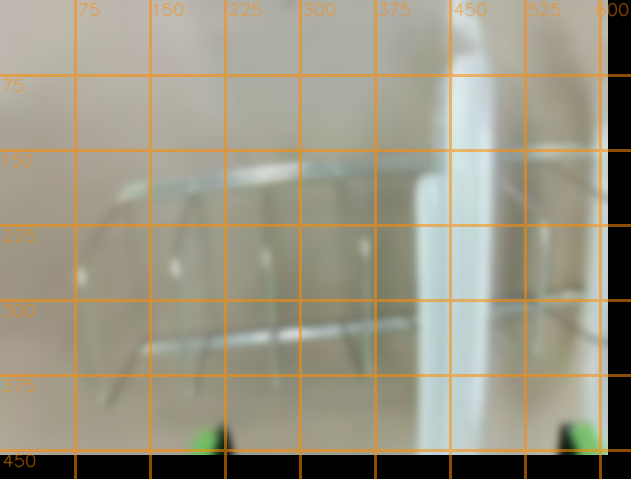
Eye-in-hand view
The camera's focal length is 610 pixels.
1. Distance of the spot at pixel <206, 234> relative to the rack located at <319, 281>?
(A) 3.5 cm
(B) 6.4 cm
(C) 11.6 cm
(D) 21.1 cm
B
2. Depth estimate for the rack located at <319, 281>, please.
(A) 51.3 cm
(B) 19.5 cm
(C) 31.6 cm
C
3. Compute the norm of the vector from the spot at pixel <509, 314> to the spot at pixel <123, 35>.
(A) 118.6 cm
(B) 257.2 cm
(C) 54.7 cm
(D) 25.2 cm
D
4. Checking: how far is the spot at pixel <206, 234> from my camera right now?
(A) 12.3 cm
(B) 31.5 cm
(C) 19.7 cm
B
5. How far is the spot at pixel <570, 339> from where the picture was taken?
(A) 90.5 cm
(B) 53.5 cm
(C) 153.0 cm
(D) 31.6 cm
D
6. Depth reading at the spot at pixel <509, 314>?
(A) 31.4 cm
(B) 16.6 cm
A
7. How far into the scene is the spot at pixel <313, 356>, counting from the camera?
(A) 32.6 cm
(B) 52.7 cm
A
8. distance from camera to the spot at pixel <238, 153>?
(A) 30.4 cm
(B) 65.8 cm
A
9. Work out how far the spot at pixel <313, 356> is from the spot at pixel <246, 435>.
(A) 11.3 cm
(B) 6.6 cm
B
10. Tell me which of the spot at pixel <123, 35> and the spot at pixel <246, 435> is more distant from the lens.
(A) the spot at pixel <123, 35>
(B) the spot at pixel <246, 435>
B
